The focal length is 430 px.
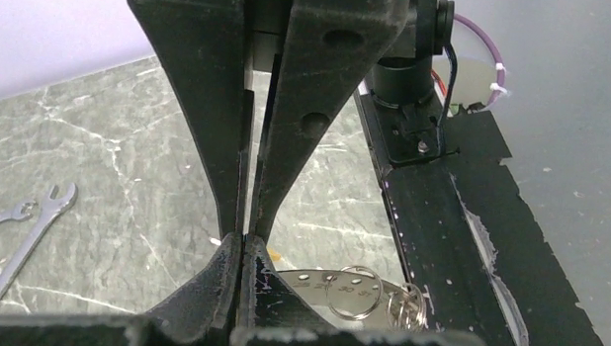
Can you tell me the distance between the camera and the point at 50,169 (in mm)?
556

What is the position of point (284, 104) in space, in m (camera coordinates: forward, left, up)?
(0.109, 0.006, 0.017)

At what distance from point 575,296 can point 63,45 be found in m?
0.782

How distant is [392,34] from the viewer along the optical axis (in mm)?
85

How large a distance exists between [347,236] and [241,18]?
0.346 metres

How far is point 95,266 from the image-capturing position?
17.45 inches

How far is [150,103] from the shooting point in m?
0.601

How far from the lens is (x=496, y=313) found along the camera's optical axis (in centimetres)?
34.4

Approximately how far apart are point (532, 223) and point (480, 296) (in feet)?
0.269

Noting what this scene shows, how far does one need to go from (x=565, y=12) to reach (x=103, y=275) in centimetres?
61.3

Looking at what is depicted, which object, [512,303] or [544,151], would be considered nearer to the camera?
[512,303]

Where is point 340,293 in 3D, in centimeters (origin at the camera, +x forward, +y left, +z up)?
(37.8, -3.0, -10.6)

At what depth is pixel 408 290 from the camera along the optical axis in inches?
14.63

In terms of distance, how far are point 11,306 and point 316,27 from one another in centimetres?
50.6

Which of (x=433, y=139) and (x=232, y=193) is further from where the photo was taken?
(x=433, y=139)

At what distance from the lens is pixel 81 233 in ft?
1.561

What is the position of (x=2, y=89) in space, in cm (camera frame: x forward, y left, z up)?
(74.2, 56.1, 15.6)

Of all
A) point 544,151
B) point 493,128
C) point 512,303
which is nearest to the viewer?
point 512,303

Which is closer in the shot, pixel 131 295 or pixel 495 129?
pixel 131 295

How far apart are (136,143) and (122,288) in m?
0.209

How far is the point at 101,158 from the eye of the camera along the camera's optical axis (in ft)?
1.799

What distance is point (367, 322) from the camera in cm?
35.8

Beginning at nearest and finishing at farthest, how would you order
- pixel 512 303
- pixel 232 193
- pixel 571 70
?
1. pixel 232 193
2. pixel 512 303
3. pixel 571 70
